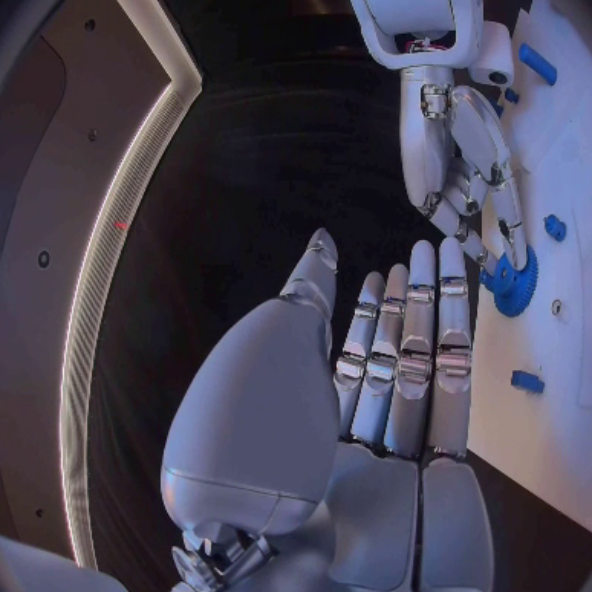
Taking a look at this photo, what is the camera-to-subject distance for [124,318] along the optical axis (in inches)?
32.06

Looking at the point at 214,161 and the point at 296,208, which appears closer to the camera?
the point at 296,208

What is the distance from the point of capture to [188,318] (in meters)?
0.68

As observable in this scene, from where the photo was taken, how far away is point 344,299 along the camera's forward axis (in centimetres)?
56.4

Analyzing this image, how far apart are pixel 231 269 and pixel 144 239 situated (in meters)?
0.64

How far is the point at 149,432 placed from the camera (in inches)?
24.43

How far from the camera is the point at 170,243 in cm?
81.3

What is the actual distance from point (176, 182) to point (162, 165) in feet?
0.97

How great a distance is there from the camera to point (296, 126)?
76.1 centimetres

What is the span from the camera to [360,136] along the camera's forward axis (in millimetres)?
658

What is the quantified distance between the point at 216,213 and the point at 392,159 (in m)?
0.65

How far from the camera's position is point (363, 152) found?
2.085 ft

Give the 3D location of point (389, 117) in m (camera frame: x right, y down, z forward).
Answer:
(0.345, -0.562, 0.649)

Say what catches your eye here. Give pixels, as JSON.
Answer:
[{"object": "gear", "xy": [510, 279]}]

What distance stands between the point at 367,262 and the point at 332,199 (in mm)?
203

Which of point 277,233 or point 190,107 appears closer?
point 277,233

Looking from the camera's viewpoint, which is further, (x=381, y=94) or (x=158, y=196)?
(x=158, y=196)

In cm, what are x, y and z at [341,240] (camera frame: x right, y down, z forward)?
(12.8, -12.6, 57.7)
